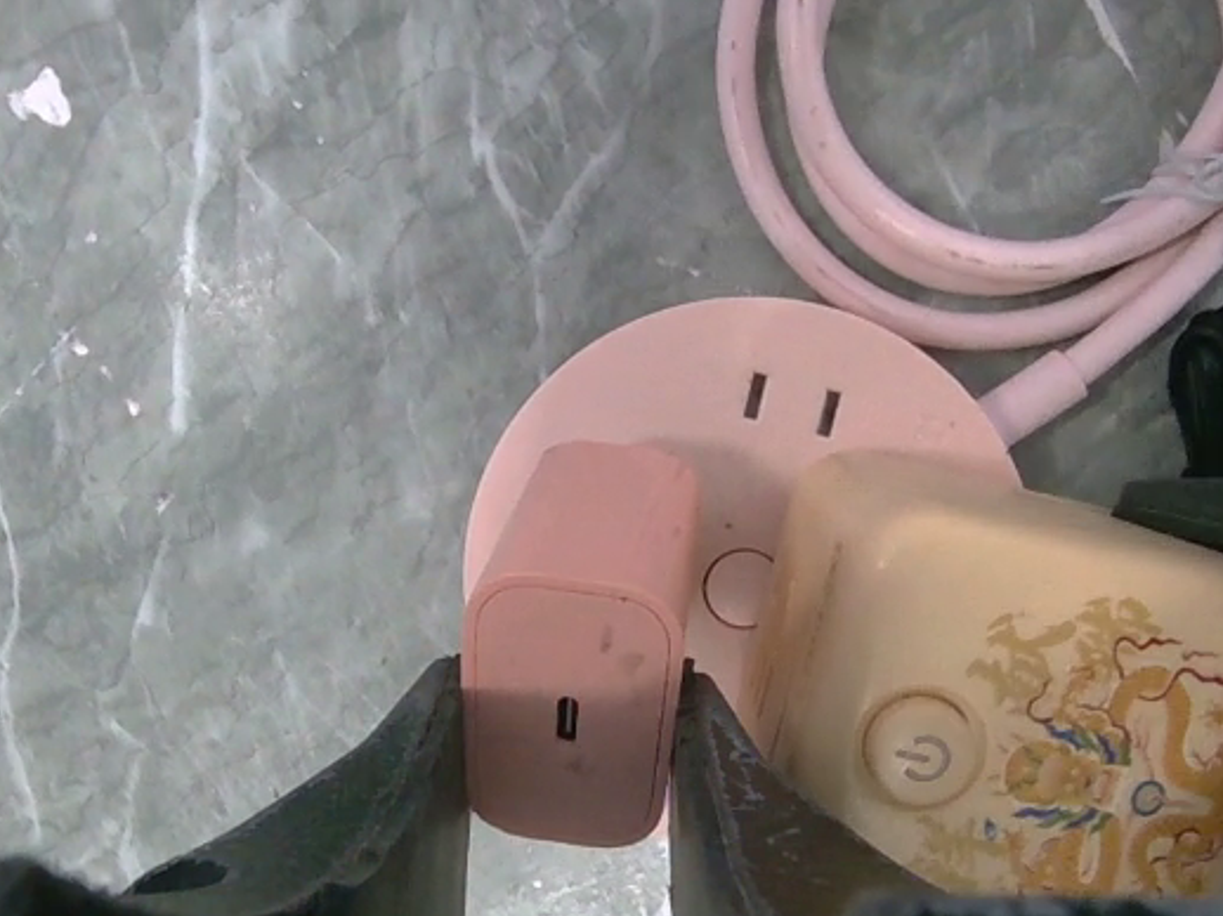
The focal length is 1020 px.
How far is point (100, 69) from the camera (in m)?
0.20
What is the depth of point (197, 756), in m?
0.23
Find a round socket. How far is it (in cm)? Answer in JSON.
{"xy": [785, 374], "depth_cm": 17.8}
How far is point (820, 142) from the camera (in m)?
0.18
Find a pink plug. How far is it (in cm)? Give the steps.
Location: (577, 619)
Edge pixels: (464, 630), (680, 652)
Apparent size = √((680 − 464)² + (652 − 630)²) = 217 px
True size ≈ 2.7 cm
Depth = focal length × true size / apparent size = 1020 × 2.7 / 217 = 12.7 cm
